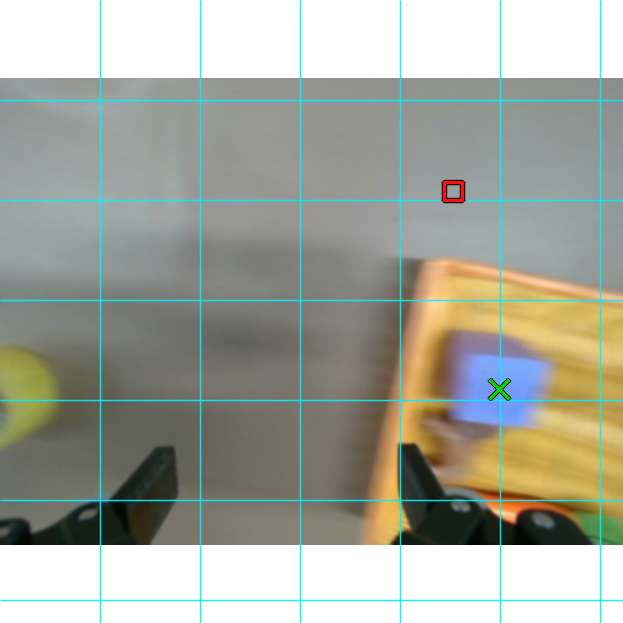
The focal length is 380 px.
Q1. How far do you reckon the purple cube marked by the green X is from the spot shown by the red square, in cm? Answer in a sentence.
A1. Measured in 3D, the distance from the purple cube marked by the green X to the spot shown by the red square is 18.0 centimeters.

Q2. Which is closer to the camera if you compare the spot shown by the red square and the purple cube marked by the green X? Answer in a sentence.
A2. In the depth comparison of the spot shown by the red square and the purple cube marked by the green X, the closer one is the purple cube marked by the green X.

